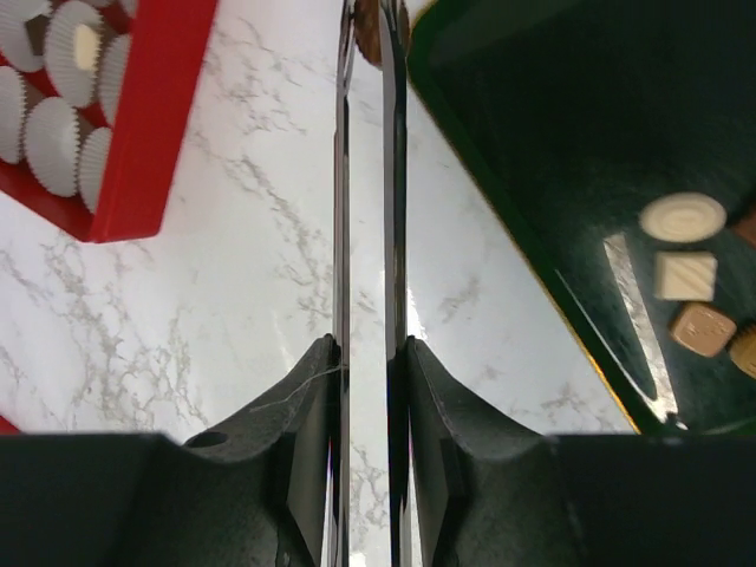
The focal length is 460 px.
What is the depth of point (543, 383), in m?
0.304
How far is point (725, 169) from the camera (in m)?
0.244
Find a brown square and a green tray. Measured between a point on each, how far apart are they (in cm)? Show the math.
Brown square: at (702, 330), depth: about 25.3 cm
Green tray: at (584, 111), depth: about 26.3 cm
Offset in the image plane: about 13.9 cm
Depth offset = 26.3 - 25.3 = 1.0 cm
Straight-line distance = sqrt(offset in the image plane^2 + depth offset^2) = sqrt(13.9^2 + 1.0^2) = 13.9 cm
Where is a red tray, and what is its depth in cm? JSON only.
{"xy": [169, 30], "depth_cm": 31.3}
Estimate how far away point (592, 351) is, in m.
0.272
